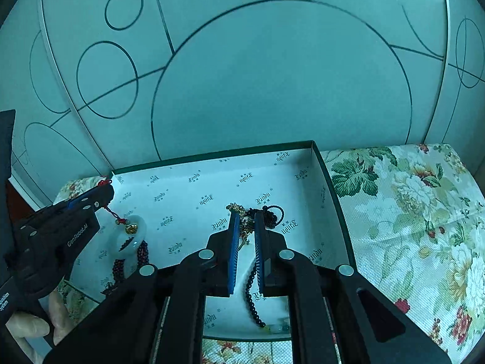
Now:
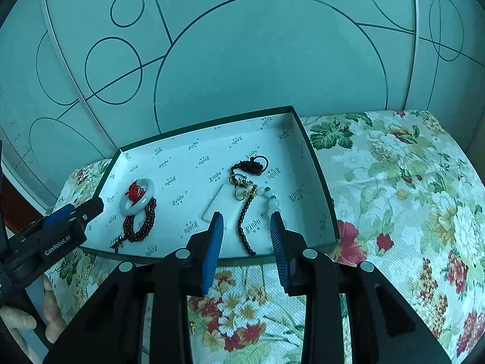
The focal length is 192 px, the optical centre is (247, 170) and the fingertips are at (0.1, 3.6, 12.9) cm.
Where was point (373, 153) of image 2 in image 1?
[399, 201]
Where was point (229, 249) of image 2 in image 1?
[234, 317]
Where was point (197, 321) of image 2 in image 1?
out of view
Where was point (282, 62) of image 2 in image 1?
[303, 84]
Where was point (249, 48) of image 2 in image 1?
[265, 65]
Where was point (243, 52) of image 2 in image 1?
[258, 69]
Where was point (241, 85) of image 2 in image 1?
[253, 109]
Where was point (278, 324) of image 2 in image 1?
out of view
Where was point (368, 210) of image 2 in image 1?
[390, 274]
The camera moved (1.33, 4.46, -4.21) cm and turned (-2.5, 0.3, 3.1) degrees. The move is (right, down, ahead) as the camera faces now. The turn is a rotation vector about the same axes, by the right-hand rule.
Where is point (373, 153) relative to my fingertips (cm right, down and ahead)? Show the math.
Same point in image 1: (399, 201)
Lens distortion: too large to triangulate
Depth by eye ≈ 22.5 cm
Right of the camera ≈ 17.7 cm
Down from the camera ≈ -2.4 cm
From the fingertips = (right, down, depth) - fingertips = (17.7, -2.4, 22.5) - (0.1, 3.6, 12.9) = (17.6, -6.0, 9.6) cm
Between the fingers? no
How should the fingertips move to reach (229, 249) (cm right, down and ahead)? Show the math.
Same point in image 1: (234, 317)
Lens distortion: too large to triangulate
Depth by eye ≈ 18.1 cm
Right of the camera ≈ -1.8 cm
Down from the camera ≈ 8.0 cm
From the fingertips = (right, down, depth) - fingertips = (-1.8, 8.0, 18.1) - (0.1, 3.6, 12.9) = (-1.9, 4.4, 5.2) cm
Between the fingers? no
